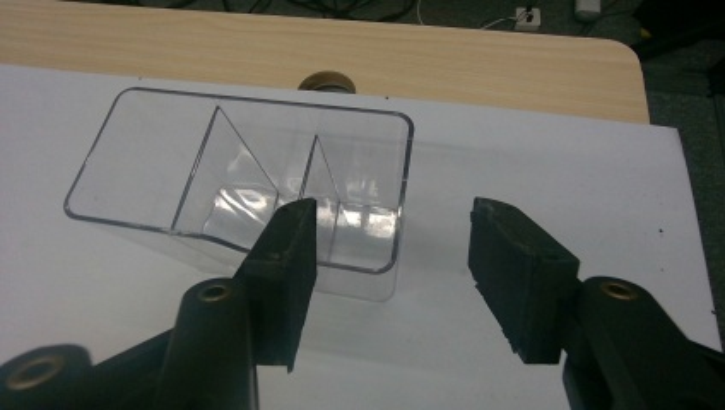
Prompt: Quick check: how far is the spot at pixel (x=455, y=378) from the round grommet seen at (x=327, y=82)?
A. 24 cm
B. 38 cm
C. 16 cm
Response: A

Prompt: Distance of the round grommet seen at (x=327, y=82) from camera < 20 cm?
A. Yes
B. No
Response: B

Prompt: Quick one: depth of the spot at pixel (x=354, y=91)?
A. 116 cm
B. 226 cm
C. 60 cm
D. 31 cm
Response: D

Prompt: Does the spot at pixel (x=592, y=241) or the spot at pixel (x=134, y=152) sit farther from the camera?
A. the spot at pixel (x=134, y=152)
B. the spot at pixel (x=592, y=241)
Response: B

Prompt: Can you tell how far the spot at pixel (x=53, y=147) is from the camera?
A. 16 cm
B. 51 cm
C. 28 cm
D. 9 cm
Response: C

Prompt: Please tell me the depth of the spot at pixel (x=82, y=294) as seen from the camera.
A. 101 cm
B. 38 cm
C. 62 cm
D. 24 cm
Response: D

